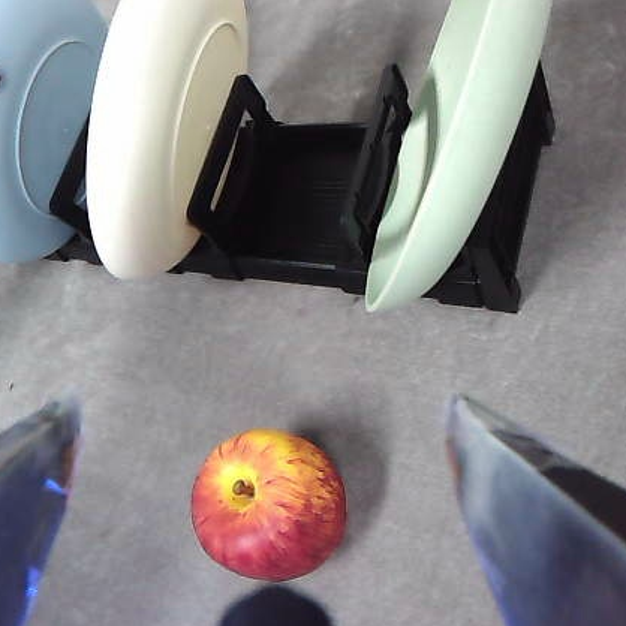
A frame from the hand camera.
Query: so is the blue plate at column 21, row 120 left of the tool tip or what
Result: Yes
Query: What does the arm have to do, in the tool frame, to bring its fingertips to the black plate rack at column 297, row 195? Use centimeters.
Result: Right by 2.3 cm, down by 3.8 cm, forward by 33.4 cm
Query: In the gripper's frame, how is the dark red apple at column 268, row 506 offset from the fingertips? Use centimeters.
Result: Right by 0.2 cm, down by 13.7 cm, forward by 13.8 cm
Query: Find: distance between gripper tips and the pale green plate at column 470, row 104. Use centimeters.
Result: 14.3 cm
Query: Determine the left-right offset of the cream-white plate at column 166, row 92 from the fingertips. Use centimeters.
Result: Left by 4.6 cm
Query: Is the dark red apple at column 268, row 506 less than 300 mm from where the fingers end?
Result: Yes
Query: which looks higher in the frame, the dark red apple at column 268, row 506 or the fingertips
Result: The fingertips
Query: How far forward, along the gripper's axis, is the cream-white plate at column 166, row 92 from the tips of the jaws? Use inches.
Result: 8.6 in
